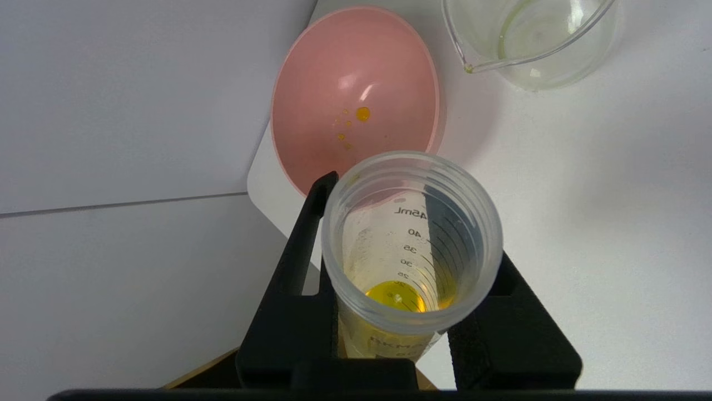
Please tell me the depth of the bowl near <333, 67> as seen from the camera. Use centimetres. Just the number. 31.3
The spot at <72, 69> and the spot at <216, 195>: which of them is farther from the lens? spot at <216, 195>
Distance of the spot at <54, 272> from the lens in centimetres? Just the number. 32.5
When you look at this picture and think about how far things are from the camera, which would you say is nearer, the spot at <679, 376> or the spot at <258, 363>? spot at <258, 363>
